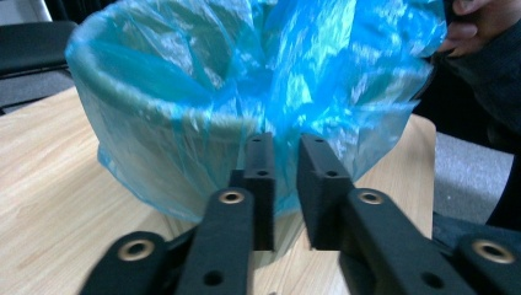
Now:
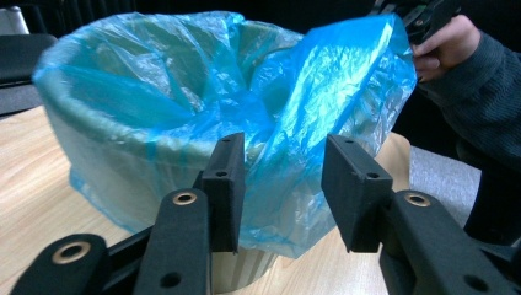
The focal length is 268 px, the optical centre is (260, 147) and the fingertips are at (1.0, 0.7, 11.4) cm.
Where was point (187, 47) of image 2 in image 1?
[210, 26]
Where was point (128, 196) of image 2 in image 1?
[155, 170]
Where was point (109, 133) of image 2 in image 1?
[137, 107]
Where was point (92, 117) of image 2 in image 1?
[121, 91]
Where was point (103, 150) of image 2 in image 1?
[131, 124]
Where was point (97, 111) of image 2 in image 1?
[125, 85]
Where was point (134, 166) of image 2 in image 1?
[160, 140]
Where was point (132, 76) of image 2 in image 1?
[156, 55]
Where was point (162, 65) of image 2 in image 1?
[186, 45]
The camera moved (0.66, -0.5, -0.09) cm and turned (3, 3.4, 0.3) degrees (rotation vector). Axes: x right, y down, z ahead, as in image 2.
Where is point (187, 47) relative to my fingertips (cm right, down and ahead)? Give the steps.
Same point in image 1: (210, 26)
Lens distortion: small
Without the rotation = (210, 26) rotated by (-3, -3.4, -0.3) degrees = (194, 41)
Parallax in x = 194 − 187 = 7 px, too small to triangulate
Estimated depth ≈ 24.9 cm
Right of the camera ≈ -6.9 cm
Down from the camera ≈ -9.4 cm
From the fingertips = (right, down, depth) − fingertips = (-6.9, -9.4, 24.9) − (1.0, 0.7, 11.4) = (-7.9, -10.1, 13.5) cm
Between the fingers? no
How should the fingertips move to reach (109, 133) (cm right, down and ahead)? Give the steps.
Same point in image 1: (137, 107)
Lens distortion: small
Without the rotation = (137, 107) rotated by (-3, -3.4, -0.3) degrees = (118, 121)
Parallax in y = 121 − 133 = -12 px
Pixels from centre = 121 − 147 = -26 px
Depth = (focal length × move down − pixels from centre × move ahead) ÷ parallax = (268 × (-0.5) − (-26) × (-0.09)) ÷ (-12) = (-134 − 2.34) ÷ (-12) = -136.34 ÷ (-12) = 11.4 cm
Right of the camera = (x − centre x) × depth ÷ focal length = (109 − 260) × 11.4 ÷ 268 = -6.4 cm
Down from the camera = (y − centre y) × depth ÷ focal length = (133 − 147) × 11.4 ÷ 268 = -0.6 cm
From the fingertips = (right, down, depth) − fingertips = (-6.4, -0.6, 11.4) − (1.0, 0.7, 11.4) = (-7.4, -1.3, 0.0) cm
Between the fingers? no
